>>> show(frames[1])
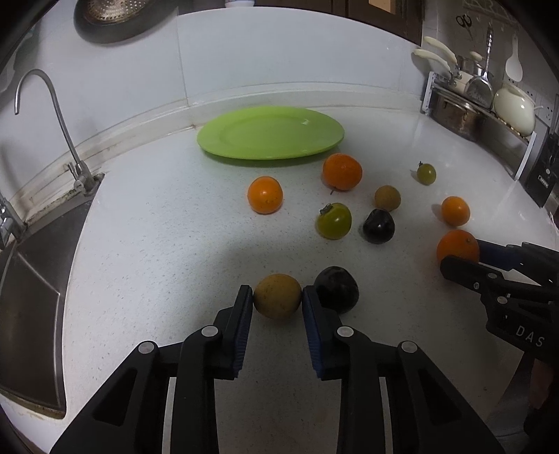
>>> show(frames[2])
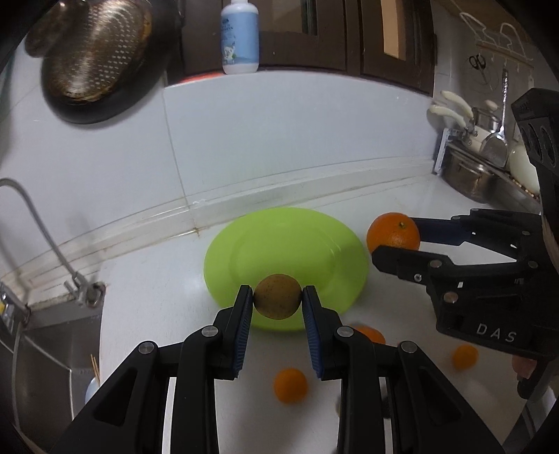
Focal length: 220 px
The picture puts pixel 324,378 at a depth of 2.5 in.
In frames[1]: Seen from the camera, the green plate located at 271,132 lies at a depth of 12.0 in.
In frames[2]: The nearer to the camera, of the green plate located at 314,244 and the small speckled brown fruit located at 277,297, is the small speckled brown fruit.
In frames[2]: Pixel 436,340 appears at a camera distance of 7.3 in.
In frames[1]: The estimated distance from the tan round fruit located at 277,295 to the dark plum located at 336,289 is 1.4 in.
